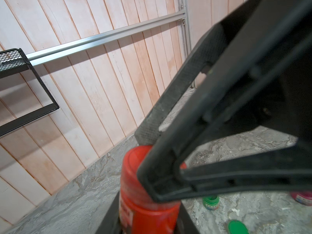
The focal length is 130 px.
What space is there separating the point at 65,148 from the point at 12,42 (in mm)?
317

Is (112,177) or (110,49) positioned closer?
(112,177)

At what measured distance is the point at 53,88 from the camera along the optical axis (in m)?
0.392

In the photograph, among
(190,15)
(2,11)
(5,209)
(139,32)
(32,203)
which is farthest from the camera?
(190,15)

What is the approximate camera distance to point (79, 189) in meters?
0.409

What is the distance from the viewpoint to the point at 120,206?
0.064m

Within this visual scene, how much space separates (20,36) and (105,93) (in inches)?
10.52

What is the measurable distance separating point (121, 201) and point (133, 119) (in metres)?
0.555

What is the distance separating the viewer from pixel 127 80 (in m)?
0.557

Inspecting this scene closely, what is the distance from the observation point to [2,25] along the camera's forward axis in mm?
304

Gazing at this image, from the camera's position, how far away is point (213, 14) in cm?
61.8

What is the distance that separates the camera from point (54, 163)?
416 millimetres

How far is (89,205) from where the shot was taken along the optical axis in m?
0.354

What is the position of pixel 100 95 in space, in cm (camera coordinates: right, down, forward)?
(-21.5, -7.7, 49.1)

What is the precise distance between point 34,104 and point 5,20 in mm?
204

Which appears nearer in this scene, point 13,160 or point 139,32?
point 13,160

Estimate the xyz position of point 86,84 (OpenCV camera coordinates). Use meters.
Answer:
(-0.250, -0.110, 0.452)
